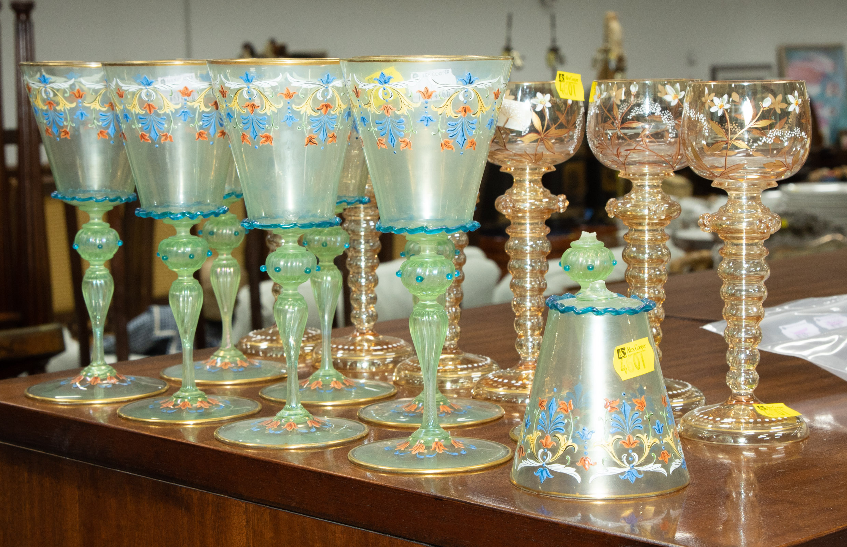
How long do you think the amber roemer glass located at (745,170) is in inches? My estimate is 7.5 in.
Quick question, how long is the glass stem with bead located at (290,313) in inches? 4.2 in end to end.
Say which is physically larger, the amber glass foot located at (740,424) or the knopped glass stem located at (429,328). It'd be the knopped glass stem.
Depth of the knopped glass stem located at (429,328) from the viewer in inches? The knopped glass stem located at (429,328) sits about 33.2 in away.
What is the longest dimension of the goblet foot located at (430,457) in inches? Roughly 3.3 in at its longest.
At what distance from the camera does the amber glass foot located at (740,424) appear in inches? Around 34.4 in.
